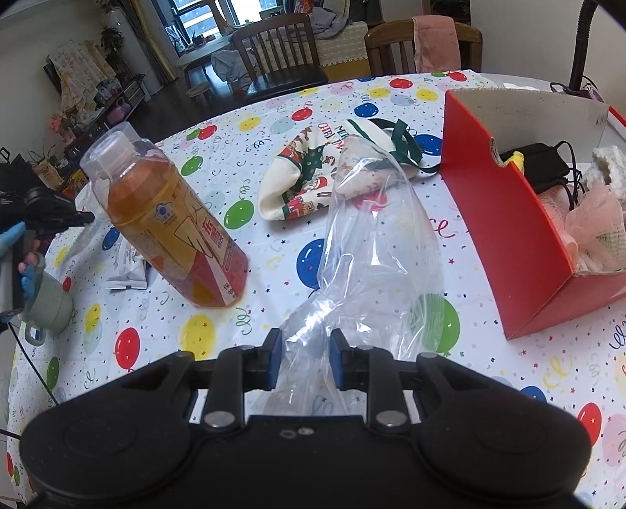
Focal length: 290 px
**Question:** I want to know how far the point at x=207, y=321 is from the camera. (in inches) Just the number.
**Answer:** 10

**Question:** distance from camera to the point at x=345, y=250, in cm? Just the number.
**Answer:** 19

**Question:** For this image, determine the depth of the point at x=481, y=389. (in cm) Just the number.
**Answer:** 7

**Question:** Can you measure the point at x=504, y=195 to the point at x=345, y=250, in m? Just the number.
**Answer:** 0.12

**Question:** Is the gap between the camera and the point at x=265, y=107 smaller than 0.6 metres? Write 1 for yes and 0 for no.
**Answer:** 1

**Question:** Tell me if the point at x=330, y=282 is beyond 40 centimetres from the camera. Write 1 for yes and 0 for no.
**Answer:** 0

